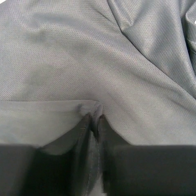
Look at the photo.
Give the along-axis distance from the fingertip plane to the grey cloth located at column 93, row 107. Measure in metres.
0.006
